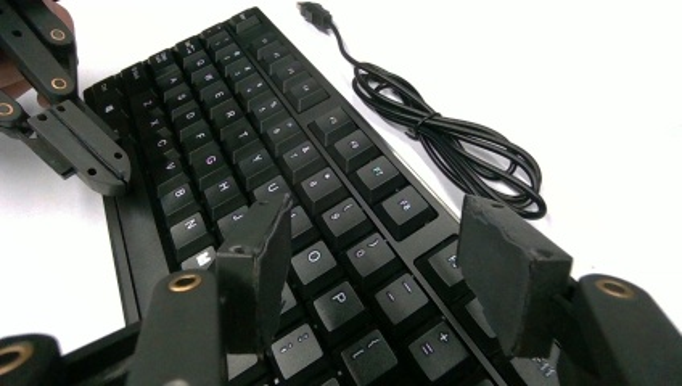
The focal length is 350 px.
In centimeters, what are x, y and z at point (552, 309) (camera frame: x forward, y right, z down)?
(6.6, 4.0, 2.2)

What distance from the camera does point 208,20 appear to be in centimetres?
27.5

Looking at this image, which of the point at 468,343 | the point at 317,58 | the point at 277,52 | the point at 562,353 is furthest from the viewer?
the point at 317,58

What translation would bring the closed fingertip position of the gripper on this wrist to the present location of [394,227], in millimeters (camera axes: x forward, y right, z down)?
(19, 12, 6)

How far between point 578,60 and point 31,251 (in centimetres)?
31.0

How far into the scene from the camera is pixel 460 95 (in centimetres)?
19.3

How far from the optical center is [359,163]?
152mm

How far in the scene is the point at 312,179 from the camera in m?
0.149

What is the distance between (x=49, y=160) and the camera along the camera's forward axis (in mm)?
146

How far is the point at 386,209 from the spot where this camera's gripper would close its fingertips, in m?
0.024

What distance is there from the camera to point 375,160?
148mm

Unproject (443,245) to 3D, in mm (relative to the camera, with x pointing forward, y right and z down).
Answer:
(127, 37, 19)

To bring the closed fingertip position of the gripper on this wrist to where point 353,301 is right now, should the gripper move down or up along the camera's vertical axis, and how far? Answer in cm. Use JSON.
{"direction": "down", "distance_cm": 3.0}

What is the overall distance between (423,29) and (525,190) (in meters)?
0.140

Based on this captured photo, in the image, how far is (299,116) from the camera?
17.6 cm

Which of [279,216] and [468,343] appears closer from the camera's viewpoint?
[279,216]

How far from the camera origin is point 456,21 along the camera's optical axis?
23.1 cm

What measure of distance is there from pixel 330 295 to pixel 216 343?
0.075 metres

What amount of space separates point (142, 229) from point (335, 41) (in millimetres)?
169

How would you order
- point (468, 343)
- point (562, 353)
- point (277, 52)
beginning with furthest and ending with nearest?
point (277, 52) → point (468, 343) → point (562, 353)

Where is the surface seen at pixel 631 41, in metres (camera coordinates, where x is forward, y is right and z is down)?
(0.199, 0.166, -0.087)

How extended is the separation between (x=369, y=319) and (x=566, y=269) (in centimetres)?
6.8

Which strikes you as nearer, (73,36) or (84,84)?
(73,36)

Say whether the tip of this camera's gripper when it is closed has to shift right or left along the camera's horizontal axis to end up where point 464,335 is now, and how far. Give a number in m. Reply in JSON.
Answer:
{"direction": "right", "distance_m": 0.030}

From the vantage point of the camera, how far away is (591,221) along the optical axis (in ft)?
0.468

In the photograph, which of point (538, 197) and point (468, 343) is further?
point (538, 197)

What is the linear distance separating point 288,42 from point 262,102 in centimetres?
5.3
